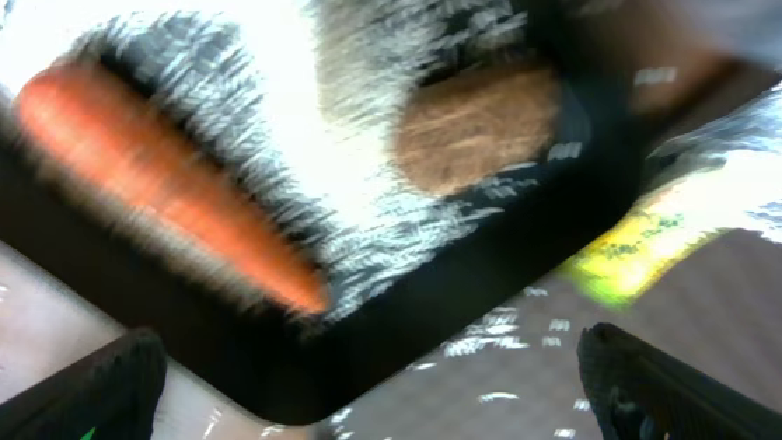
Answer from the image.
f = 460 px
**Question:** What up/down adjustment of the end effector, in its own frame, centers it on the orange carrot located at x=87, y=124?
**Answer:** Up 0.027 meters

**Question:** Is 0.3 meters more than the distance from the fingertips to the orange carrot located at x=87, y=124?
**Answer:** Yes

